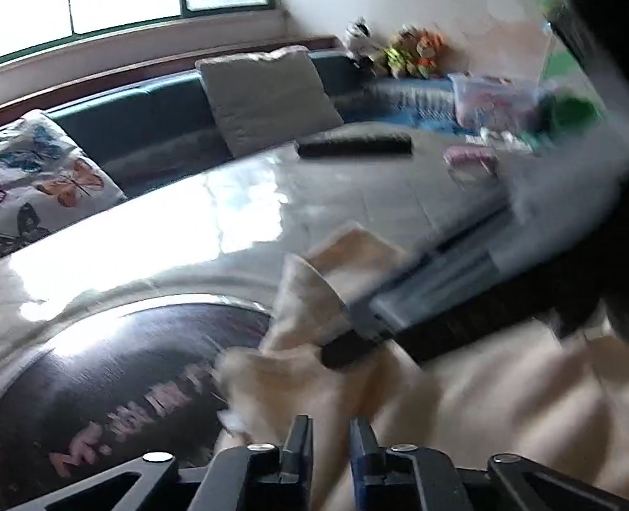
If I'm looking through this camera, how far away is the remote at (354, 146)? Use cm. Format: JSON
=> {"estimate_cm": 65.5}
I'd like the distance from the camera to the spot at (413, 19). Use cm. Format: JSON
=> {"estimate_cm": 232.6}
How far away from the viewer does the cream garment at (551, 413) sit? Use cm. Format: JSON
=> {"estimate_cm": 20.3}
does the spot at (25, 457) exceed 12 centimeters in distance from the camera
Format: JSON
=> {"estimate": true}
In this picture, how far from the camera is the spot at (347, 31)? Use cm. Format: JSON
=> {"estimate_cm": 269.2}
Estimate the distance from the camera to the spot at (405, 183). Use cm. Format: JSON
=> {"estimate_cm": 52.7}
